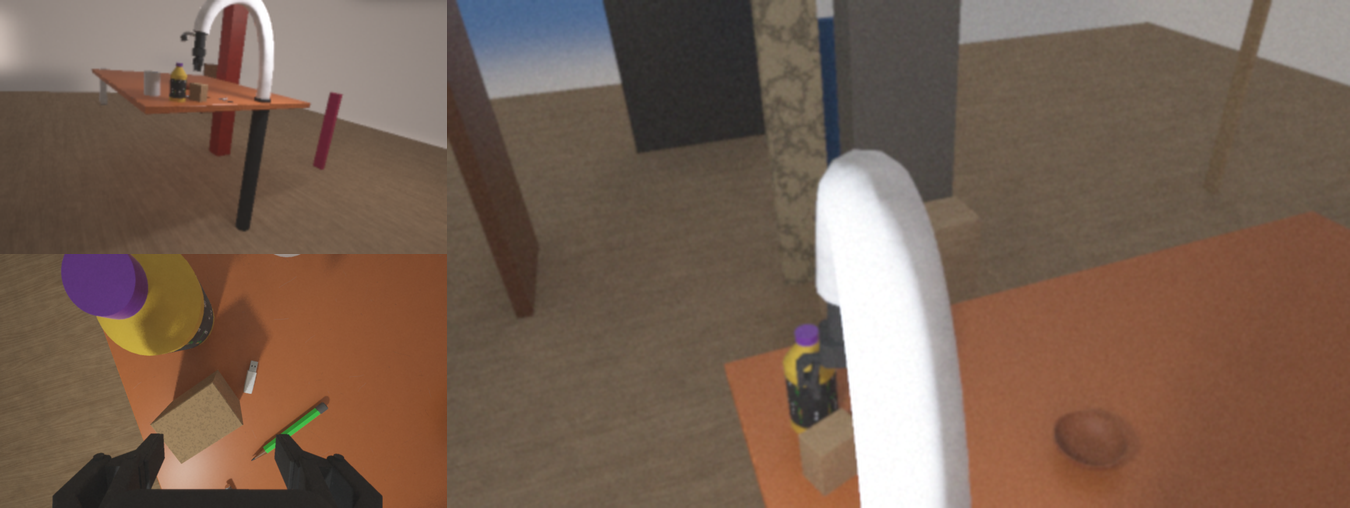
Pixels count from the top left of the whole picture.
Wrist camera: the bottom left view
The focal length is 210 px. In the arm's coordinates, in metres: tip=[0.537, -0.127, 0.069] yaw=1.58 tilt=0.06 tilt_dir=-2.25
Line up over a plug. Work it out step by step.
Plug: at (250, 377)
Going straight down, the gripper lands at: (222, 415)
Error right in the image ≈ 0.029 m
Error up in the image ≈ 0.023 m
Image right, in the arm's axes = (cos(yaw), sin(yaw)) = (cos(1.58), sin(1.58)) = (-0.009, 1.000)
Image up, in the arm's axes = (-sin(yaw), cos(yaw)) = (-1.000, -0.009)
Move = error right · image right + error up · image up = 0.029 · (-0.009, 1.000) + 0.023 · (-1.000, -0.009) = (-0.023, 0.029) m
Goal = tip + move = (0.537, -0.127) + (-0.023, 0.029) = (0.514, -0.098) m
Distance to move = √((-0.023)² + 0.029²) = 0.037 m
Already lined up (within 0.02 m)? 0.037 ≥ 0.02, so no
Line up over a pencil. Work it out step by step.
Pencil: at (294, 428)
Going straight down, the gripper lands at: (222, 415)
Error right in the image ≈ 0.084 m
Error up in the image ≈ -0.039 m
Image right, in the arm's axes = (cos(yaw), sin(yaw)) = (cos(1.58), sin(1.58)) = (-0.009, 1.000)
Image up, in the arm's axes = (-sin(yaw), cos(yaw)) = (-1.000, -0.009)
Move = error right · image right + error up · image up = 0.084 · (-0.009, 1.000) + (-0.039) · (-1.000, -0.009) = (0.038, 0.084) m
Goal = tip + move = (0.537, -0.127) + (0.038, 0.084) = (0.575, -0.043) m
Distance to move = √(0.038² + 0.084²) = 0.092 m
Already lined up (within 0.02 m)? 0.092 ≥ 0.02, so no
